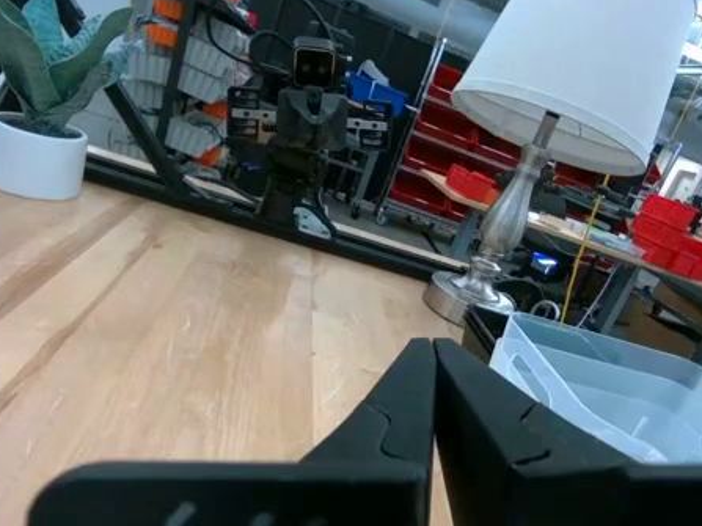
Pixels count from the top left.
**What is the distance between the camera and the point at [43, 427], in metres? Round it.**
0.29 metres

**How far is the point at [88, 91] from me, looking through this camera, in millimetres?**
580 millimetres

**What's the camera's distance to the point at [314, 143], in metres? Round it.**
0.54 metres

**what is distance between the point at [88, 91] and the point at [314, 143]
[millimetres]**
263 millimetres

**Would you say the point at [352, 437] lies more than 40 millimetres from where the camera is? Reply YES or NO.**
YES

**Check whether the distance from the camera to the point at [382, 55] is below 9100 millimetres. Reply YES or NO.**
YES

